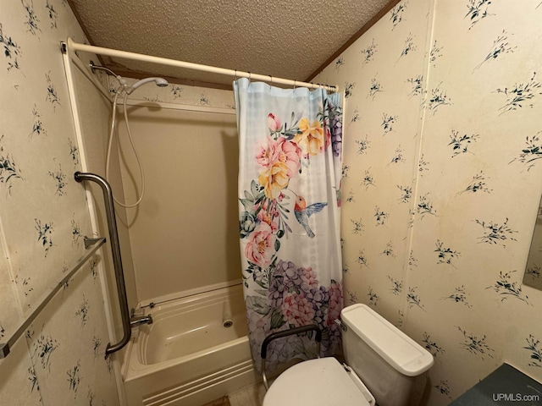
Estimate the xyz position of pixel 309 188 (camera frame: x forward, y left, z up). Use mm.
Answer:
(1143, -224, 86)

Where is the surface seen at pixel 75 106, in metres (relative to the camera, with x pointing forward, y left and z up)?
(0.79, 0.78, 0.39)

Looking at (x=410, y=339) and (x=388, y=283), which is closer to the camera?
(x=410, y=339)

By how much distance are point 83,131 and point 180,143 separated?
78cm

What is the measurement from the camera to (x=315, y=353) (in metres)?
1.28

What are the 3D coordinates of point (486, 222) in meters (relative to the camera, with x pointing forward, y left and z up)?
(0.65, -0.71, -0.07)

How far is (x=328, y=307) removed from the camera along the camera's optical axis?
124cm

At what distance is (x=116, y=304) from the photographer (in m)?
1.10

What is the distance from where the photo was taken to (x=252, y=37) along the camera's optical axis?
1.06m

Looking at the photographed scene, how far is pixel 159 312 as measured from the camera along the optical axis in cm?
159

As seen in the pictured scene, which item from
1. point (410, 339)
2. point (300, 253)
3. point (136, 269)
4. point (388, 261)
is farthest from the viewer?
point (136, 269)

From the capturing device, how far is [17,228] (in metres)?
0.46

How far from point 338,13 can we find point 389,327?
4.80 ft

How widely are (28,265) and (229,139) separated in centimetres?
144

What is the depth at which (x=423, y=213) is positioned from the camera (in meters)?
0.83

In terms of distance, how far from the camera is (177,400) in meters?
1.12

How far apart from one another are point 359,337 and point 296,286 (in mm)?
413

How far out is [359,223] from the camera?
3.72ft

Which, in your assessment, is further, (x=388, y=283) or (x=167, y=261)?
(x=167, y=261)

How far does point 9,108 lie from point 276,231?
1.01 meters

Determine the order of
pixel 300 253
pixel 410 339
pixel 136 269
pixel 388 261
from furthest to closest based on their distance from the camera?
pixel 136 269 > pixel 300 253 > pixel 388 261 > pixel 410 339

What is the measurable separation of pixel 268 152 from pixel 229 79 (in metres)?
0.91
